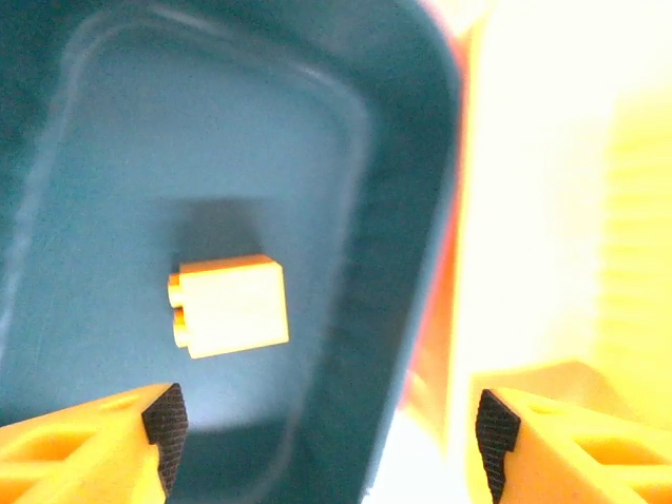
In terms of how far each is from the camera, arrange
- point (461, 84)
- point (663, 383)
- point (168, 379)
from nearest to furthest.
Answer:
point (461, 84)
point (168, 379)
point (663, 383)

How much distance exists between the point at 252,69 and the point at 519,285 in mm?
190

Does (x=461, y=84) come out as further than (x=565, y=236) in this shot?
No

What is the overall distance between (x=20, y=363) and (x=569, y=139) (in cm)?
30.5

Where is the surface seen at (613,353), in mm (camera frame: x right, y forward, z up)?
(170, 254, -62)

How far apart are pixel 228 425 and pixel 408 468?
111 millimetres

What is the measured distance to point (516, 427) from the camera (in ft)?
0.250

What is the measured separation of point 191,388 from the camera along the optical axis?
0.622ft

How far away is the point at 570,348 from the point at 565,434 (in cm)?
22.7

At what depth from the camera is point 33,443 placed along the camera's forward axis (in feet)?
0.217

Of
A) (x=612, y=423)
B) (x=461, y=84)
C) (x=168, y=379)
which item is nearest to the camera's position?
(x=612, y=423)

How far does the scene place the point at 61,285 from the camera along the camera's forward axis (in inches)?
6.67

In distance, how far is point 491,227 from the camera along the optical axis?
0.239 metres

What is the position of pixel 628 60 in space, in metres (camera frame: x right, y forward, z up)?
(0.165, 0.235, 0.108)

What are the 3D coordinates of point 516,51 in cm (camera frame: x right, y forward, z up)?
(9.8, 22.6, 10.9)

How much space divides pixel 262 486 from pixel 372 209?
14.5 cm

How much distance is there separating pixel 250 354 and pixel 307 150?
10.2cm

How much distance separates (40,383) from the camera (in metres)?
0.169

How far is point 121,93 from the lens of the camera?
172 millimetres

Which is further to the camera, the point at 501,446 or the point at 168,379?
the point at 168,379

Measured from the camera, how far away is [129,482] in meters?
0.068

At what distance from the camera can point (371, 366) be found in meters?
0.168

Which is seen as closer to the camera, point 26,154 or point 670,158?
point 26,154
